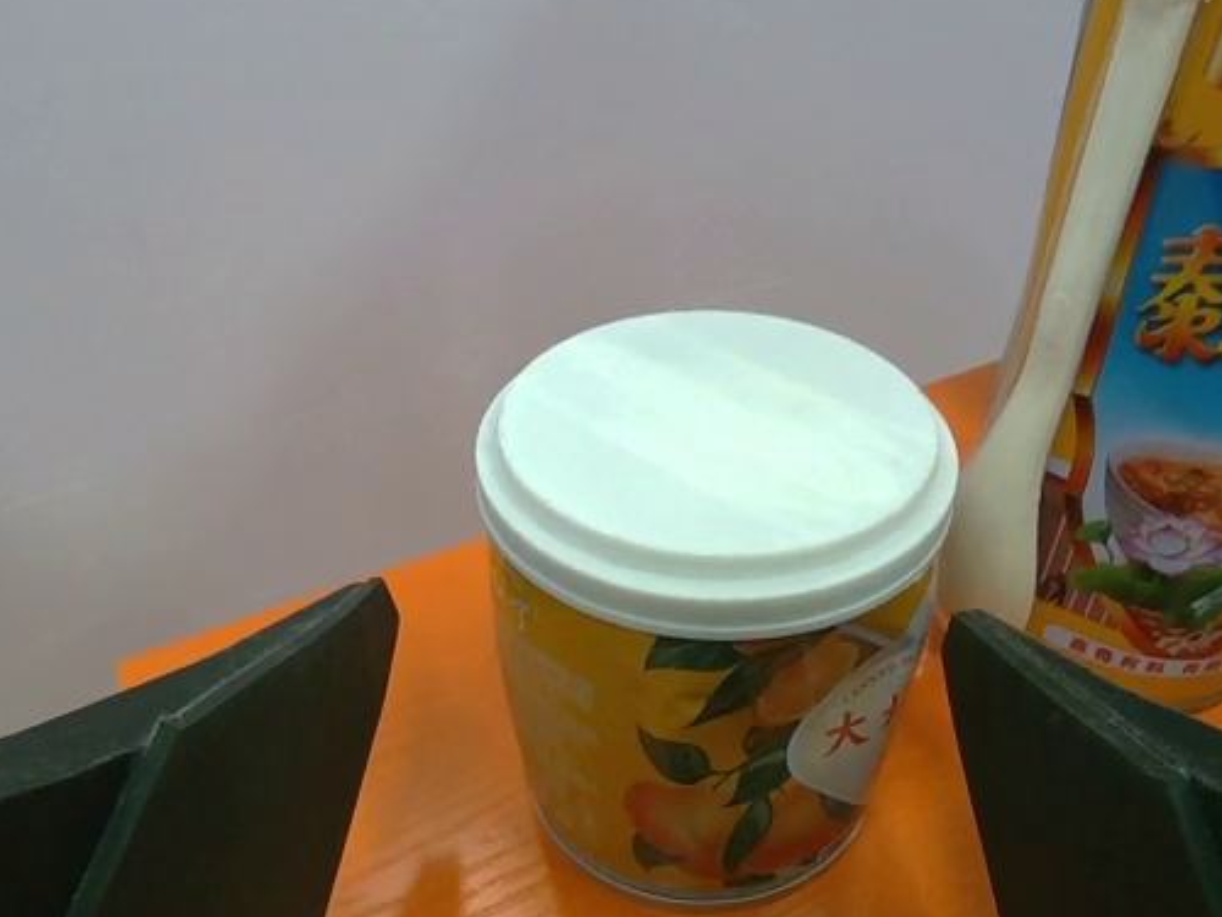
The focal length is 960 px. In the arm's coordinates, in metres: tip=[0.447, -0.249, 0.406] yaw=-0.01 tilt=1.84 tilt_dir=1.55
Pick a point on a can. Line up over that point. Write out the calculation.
Can: pixel (714, 617)
Going straight down, the gripper lands at: (665, 619)
Offset right in the picture ≈ 0.006 m
Offset up in the picture ≈ -0.029 m
Picture right, in the arm's axes = (cos(yaw), sin(yaw)) = (cos(-0.01), sin(-0.01)) = (1.000, -0.010)
Picture up, in the arm's axes = (-sin(yaw), cos(yaw)) = (0.010, 1.000)
Move = offset right * picture right + offset up * picture up = 0.006 * (1.000, -0.010) + (-0.029) * (0.010, 1.000) = (0.006, -0.029) m
New position = tip + move = (0.447, -0.249) + (0.006, -0.029) = (0.453, -0.278) m
Length of the move = sqrt(0.006^2 + (-0.029)^2) = 0.030 m
Lined up already (within 0.02 m)? 0.030 >= 0.02, so no
